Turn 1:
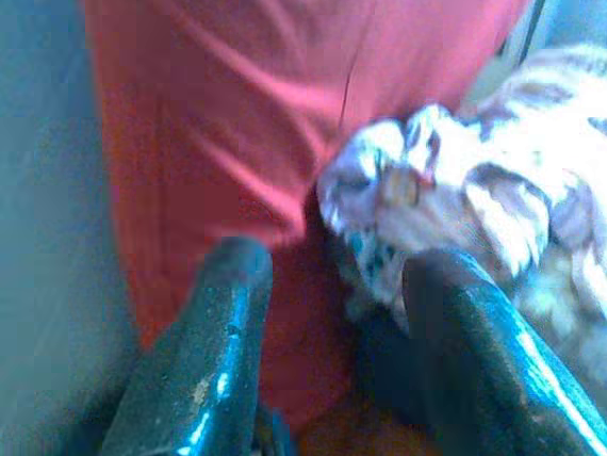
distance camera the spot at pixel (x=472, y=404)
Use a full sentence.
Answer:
From the viewpoint of this photo, the spot at pixel (x=472, y=404) is 64 millimetres away.
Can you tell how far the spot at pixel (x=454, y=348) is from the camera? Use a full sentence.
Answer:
The range from the camera to the spot at pixel (x=454, y=348) is 71 millimetres.
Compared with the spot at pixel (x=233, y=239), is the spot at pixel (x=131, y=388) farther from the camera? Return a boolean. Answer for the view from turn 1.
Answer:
False
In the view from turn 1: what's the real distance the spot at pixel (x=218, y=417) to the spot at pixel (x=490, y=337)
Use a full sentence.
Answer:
The Euclidean distance from the spot at pixel (x=218, y=417) to the spot at pixel (x=490, y=337) measures 40 millimetres.
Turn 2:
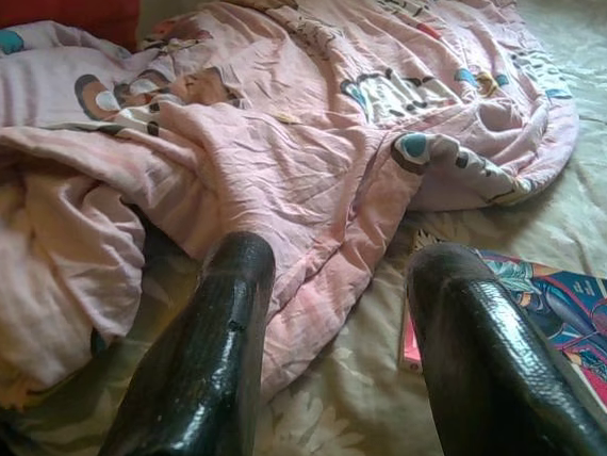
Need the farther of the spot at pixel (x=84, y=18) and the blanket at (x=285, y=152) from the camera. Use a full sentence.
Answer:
Of the spot at pixel (x=84, y=18) and the blanket at (x=285, y=152), the more distant from the viewpoint is the spot at pixel (x=84, y=18).
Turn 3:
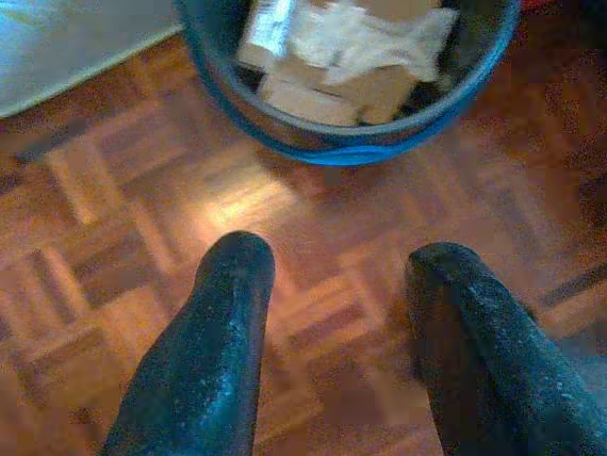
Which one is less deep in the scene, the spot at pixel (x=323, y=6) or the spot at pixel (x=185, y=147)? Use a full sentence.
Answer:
The nearer to the camera, of the spot at pixel (x=323, y=6) and the spot at pixel (x=185, y=147), is the spot at pixel (x=323, y=6).
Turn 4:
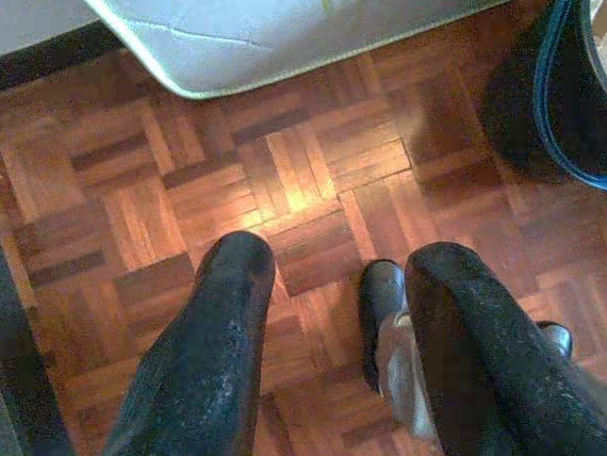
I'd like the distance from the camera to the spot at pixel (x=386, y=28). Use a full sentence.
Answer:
Relative to the camera, the spot at pixel (x=386, y=28) sits at a depth of 576 millimetres.
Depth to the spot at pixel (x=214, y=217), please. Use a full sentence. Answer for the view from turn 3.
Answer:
From the lens, the spot at pixel (x=214, y=217) is about 624 millimetres away.
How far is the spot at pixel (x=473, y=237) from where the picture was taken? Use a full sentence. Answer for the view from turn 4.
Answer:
The camera is separated from the spot at pixel (x=473, y=237) by 652 millimetres.
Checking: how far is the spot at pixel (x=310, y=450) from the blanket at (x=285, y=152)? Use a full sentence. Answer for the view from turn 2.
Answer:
Going straight from the spot at pixel (x=310, y=450) to the blanket at (x=285, y=152) covers 249 millimetres.
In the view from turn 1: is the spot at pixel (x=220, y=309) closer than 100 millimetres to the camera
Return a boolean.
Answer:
True
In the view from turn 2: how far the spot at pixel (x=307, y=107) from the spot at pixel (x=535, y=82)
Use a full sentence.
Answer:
A string stretched from the spot at pixel (x=307, y=107) to the spot at pixel (x=535, y=82) would measure 418 millimetres.
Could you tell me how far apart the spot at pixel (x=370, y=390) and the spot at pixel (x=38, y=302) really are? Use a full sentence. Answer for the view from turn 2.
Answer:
The Euclidean distance from the spot at pixel (x=370, y=390) to the spot at pixel (x=38, y=302) measures 231 millimetres.
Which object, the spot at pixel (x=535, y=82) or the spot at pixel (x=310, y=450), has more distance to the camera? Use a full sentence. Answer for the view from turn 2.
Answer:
Comparing how far the spot at pixel (x=535, y=82) and the spot at pixel (x=310, y=450) are from the camera, the farther is the spot at pixel (x=535, y=82).
